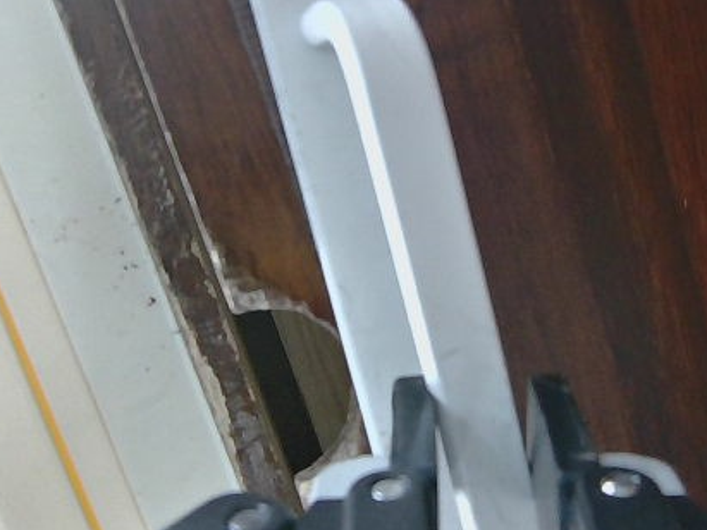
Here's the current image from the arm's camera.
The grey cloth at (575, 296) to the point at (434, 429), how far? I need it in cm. no grey cloth in this image
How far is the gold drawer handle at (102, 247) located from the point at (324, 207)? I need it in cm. not in frame
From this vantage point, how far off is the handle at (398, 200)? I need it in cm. 13.4
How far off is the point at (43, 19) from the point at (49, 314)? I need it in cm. 8.0
